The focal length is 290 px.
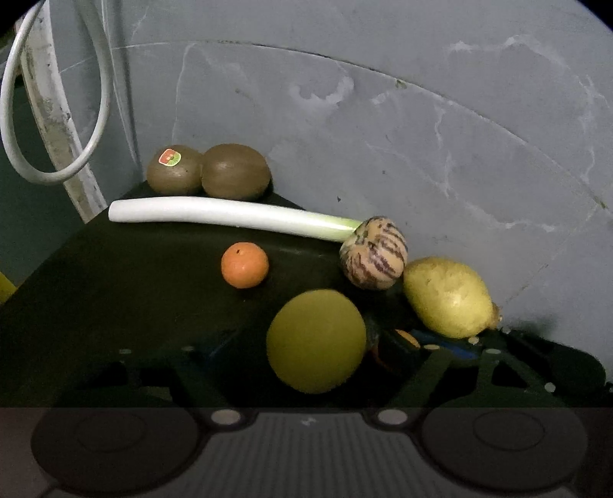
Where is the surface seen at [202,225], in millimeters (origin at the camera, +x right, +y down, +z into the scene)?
(-96, -35, 241)

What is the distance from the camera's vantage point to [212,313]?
19.5cm

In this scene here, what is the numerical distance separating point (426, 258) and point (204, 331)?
0.163 meters

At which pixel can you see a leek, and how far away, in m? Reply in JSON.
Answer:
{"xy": [230, 212], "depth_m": 0.226}

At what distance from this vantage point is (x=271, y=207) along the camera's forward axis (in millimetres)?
231

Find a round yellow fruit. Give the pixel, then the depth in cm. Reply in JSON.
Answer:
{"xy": [316, 340], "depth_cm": 13.0}

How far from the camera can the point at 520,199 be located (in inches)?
5.50

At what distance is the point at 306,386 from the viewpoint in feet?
0.426

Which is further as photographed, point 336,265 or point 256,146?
point 256,146

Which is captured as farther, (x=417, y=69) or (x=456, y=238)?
(x=456, y=238)

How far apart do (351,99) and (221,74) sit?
0.443 ft

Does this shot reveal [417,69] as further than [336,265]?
No

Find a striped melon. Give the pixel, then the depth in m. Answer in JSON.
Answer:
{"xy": [373, 252], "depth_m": 0.183}

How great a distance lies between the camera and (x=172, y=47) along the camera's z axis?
0.704 ft

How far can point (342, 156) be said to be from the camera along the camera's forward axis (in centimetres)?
20.6

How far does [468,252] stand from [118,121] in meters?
0.558

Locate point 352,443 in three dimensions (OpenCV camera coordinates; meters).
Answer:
(0.009, 0.037, 0.051)

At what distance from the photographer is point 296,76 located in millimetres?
178

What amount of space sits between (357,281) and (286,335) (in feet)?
0.247

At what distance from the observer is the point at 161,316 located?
18.7cm
